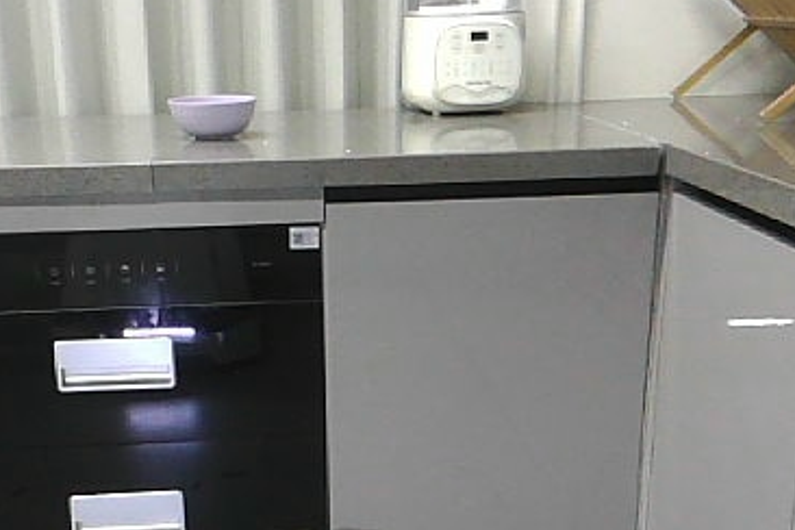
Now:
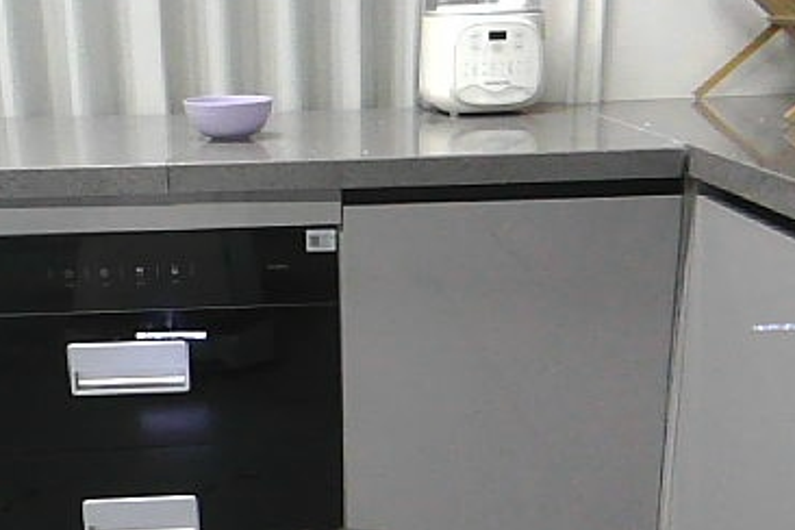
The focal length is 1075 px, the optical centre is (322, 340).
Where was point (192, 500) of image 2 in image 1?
[178, 496]
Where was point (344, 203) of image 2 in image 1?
[326, 201]
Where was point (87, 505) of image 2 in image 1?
[74, 500]
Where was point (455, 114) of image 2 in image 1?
[437, 113]
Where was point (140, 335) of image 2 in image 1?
[126, 332]
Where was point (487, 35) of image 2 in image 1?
[469, 36]
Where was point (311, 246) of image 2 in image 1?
[295, 244]
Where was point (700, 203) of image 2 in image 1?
[676, 200]
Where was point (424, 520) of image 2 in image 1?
[408, 514]
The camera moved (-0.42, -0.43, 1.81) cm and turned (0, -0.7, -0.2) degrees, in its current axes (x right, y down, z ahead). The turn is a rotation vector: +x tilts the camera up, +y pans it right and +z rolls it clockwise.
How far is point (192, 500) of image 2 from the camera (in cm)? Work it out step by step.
Same point in image 1: (178, 496)
Lens distortion: small
Corrected for the turn = (178, 496) rotated by (0, 0.7, 0.2) degrees = (191, 495)
Parallax in y = 495 - 500 = -5 px, too small to triangulate
Depth by eye ≈ 153.3 cm
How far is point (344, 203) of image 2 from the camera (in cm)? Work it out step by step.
Same point in image 1: (326, 201)
Lens distortion: small
Corrected for the turn = (326, 201) rotated by (0, 0.7, 0.2) degrees = (340, 201)
Parallax in x = 340 - 344 = -4 px, too small to triangulate
Depth by eye ≈ 141.9 cm
